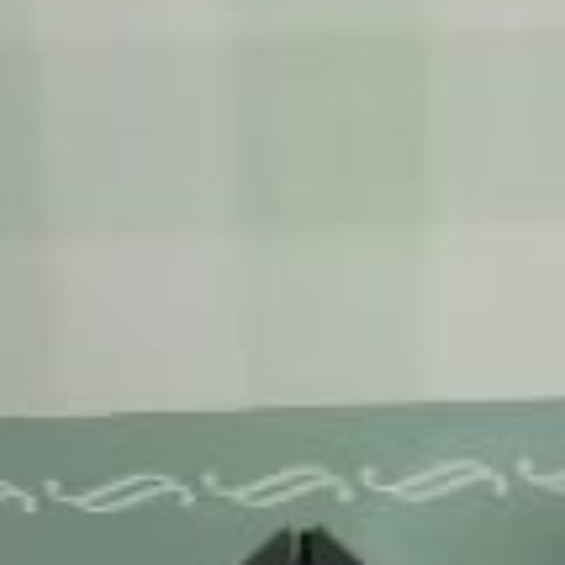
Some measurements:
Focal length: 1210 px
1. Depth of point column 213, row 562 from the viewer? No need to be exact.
12 inches
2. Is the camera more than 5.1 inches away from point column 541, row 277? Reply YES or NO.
YES
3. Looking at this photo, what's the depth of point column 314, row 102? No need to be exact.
11 inches
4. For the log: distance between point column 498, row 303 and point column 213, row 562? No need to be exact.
4 inches
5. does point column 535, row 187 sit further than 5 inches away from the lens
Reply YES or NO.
YES
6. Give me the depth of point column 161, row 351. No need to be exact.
11 inches
